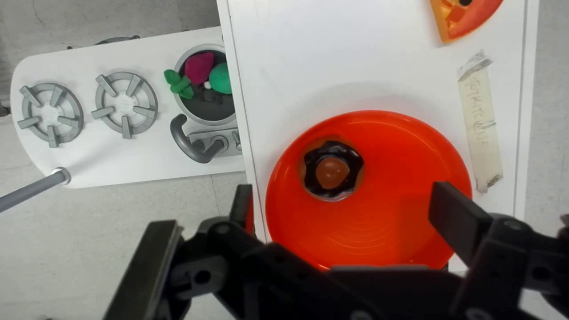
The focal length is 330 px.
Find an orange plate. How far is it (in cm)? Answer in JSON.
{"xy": [370, 229], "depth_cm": 32.7}
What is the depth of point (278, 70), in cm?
29.5
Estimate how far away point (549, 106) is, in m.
1.063
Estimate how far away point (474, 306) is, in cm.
7.2
